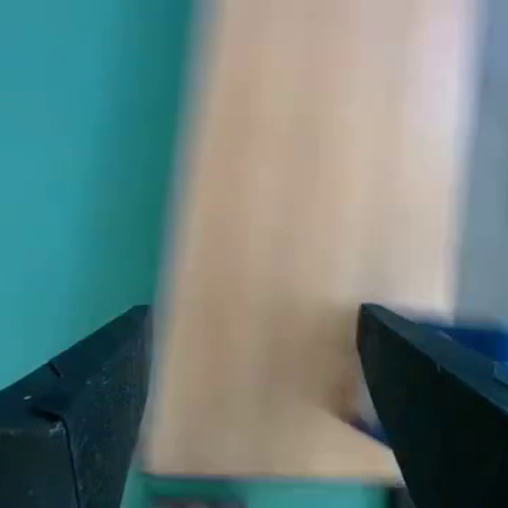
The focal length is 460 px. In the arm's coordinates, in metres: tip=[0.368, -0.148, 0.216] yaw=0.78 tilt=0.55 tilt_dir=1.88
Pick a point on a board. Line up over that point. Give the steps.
Board: pixel (311, 212)
Where the gripper would land: (165, 322)
Offset right in the picture ~ 0.094 m
Offset up in the picture ~ 0.072 m
Picture right, in the arm's axes = (cos(yaw), sin(yaw)) = (cos(0.78), sin(0.78)) = (0.711, 0.703)
Picture up, in the arm's axes = (-sin(yaw), cos(yaw)) = (-0.703, 0.711)
Move = offset right * picture right + offset up * picture up = 0.094 * (0.711, 0.703) + 0.072 * (-0.703, 0.711) = (0.016, 0.117) m
Goal = tip + move = (0.368, -0.148) + (0.016, 0.117) = (0.384, -0.031) m
Length of the move = sqrt(0.016**2 + 0.117**2) = 0.118 m
Lined up to begin with (within 0.02 m)? 0.118 >= 0.02, so no
